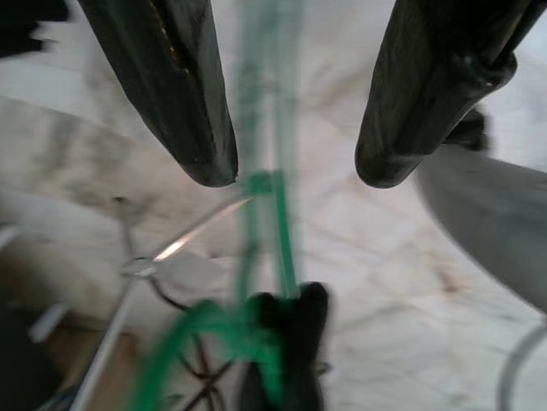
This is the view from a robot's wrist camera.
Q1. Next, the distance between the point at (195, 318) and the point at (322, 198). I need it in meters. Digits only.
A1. 0.784

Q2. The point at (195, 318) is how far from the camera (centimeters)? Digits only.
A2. 13.2

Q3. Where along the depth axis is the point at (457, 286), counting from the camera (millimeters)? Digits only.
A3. 993

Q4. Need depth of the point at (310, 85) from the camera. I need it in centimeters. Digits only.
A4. 76.6

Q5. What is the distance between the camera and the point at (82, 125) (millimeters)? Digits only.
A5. 890

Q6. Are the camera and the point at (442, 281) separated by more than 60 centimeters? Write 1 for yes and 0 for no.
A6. 1

